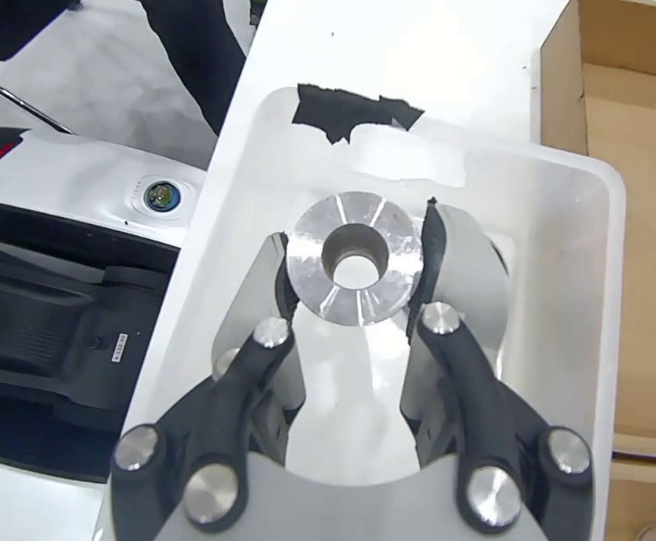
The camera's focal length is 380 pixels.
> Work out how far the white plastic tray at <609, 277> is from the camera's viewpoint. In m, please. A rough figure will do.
About 0.16m
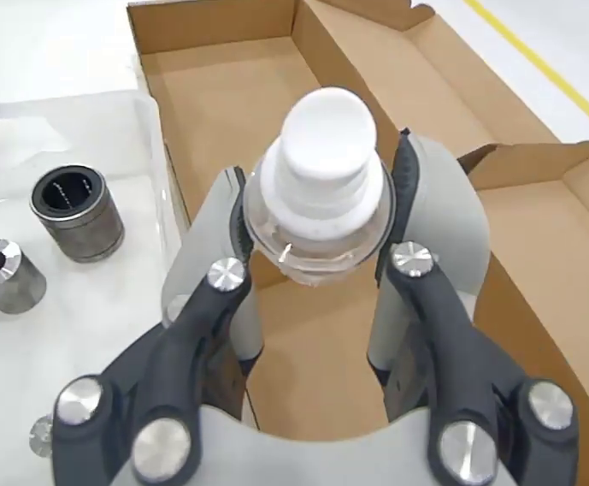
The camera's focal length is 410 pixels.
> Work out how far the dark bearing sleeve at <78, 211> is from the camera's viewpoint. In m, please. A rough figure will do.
About 0.31m
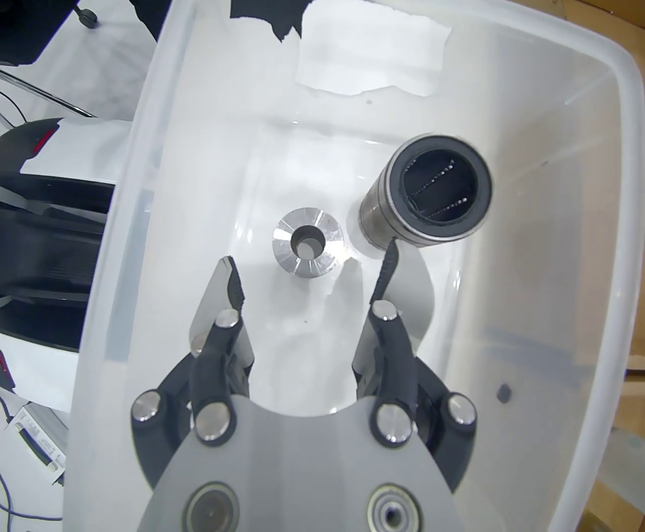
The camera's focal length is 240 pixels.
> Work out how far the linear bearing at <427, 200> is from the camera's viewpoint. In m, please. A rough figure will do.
About 0.14m
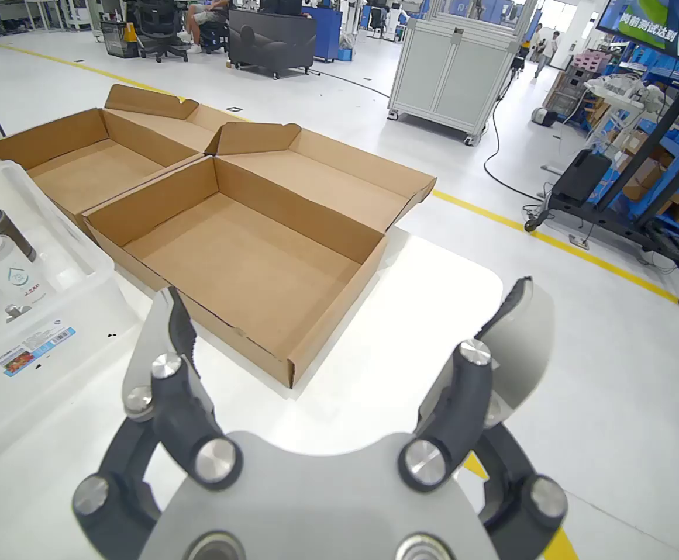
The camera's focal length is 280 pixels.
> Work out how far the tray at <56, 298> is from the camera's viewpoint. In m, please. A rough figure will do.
About 0.22m
